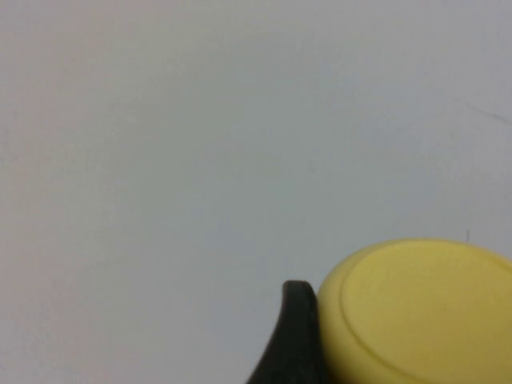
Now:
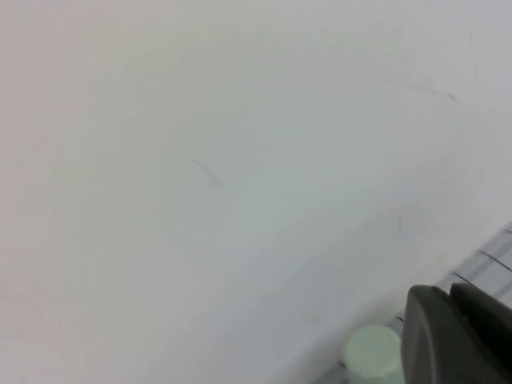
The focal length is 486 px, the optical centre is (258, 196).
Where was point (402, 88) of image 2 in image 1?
[473, 124]
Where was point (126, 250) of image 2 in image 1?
[239, 224]
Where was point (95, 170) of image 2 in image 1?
[227, 155]
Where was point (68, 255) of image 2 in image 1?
[198, 220]
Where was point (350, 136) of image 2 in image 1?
[426, 158]
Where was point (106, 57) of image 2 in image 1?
[248, 74]
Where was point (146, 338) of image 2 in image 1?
[242, 307]
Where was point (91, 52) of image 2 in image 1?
[239, 69]
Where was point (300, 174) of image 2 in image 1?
[381, 185]
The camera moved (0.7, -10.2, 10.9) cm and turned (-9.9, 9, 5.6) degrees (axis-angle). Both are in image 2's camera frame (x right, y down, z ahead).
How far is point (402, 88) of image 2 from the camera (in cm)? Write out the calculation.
In image 1: (473, 124)
Lens distortion: small
Corrected for the turn = (473, 124) rotated by (9.9, -9, -5.6) degrees = (382, 24)
Disparity in y = 24 - 88 = -64 px
Pixels from centre = 24 - 196 = -172 px
Depth = (focal length * move down - pixels from centre * move ahead) / disparity = (486 * (-10.2) - (-172) * 10.9) / (-64) = (-4957.2 - (-1874.8)) / (-64) = -3082.4 / (-64) = 48.2 cm
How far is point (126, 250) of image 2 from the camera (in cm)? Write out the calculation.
In image 1: (239, 224)
Lens distortion: small
Corrected for the turn = (239, 224) rotated by (9.9, -9, -5.6) degrees = (160, 145)
Disparity in y = 145 - 250 = -105 px
Pixels from centre = 145 - 196 = -51 px
Depth = (focal length * move down - pixels from centre * move ahead) / disparity = (486 * (-10.2) - (-51) * 10.9) / (-105) = (-4957.2 - (-555.9)) / (-105) = -4401.3 / (-105) = 41.9 cm
